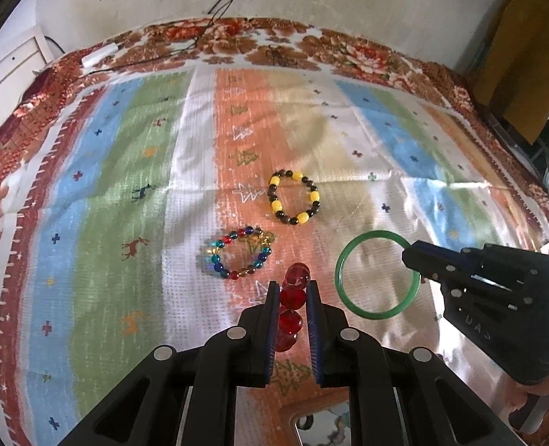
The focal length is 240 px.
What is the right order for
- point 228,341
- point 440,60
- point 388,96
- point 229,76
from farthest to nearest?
point 440,60 > point 388,96 > point 229,76 > point 228,341

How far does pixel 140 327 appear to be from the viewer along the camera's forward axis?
18.4 cm

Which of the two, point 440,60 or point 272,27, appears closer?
point 272,27

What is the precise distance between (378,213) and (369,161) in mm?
110

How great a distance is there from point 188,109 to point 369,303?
425 mm

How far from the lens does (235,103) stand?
16.25 inches

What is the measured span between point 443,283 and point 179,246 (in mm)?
242

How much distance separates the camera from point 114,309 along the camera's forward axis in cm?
18.8

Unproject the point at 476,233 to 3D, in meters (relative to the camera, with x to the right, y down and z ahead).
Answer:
(0.378, 0.015, 0.329)

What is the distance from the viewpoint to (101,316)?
18.1 cm

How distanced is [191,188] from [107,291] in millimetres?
162

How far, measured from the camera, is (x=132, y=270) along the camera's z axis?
0.21 m

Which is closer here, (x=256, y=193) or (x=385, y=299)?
(x=385, y=299)

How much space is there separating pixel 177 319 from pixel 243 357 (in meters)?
0.16

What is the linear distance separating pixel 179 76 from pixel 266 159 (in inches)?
14.43

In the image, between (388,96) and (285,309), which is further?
(388,96)

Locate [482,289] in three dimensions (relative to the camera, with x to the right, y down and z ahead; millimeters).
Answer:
(117, 37, 93)

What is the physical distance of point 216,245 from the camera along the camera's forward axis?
249 mm

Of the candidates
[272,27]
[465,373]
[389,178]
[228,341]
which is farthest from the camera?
[272,27]

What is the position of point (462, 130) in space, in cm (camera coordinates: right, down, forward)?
(68.4, -35.5, 62.6)

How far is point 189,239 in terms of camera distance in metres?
0.25

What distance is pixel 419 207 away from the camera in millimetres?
332

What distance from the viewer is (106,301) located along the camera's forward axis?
19.1cm
